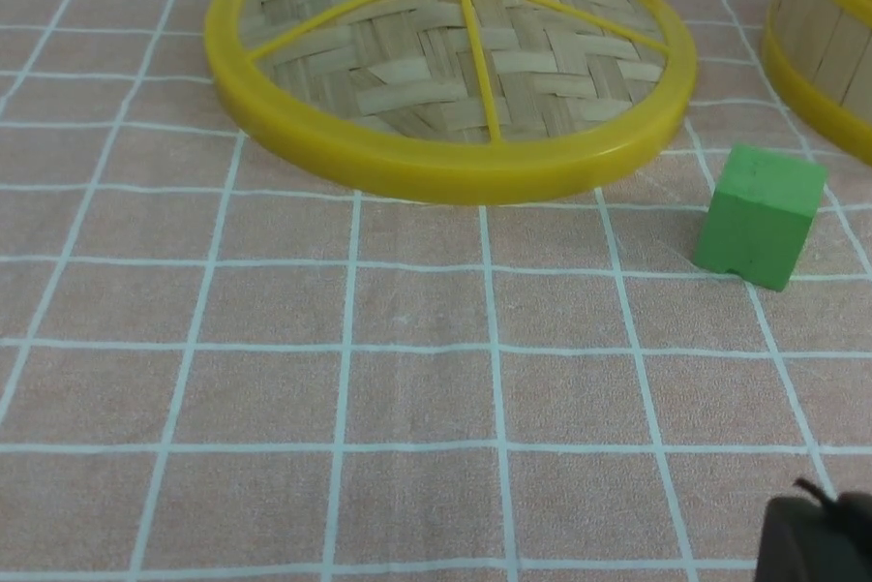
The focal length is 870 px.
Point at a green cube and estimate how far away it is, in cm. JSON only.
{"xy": [760, 215], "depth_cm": 30.3}
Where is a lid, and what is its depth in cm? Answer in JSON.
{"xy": [439, 161], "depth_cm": 32.9}
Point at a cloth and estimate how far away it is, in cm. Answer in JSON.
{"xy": [401, 386], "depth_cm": 27.2}
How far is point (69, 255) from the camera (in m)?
0.299
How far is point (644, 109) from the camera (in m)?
0.365
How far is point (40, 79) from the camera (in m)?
0.370
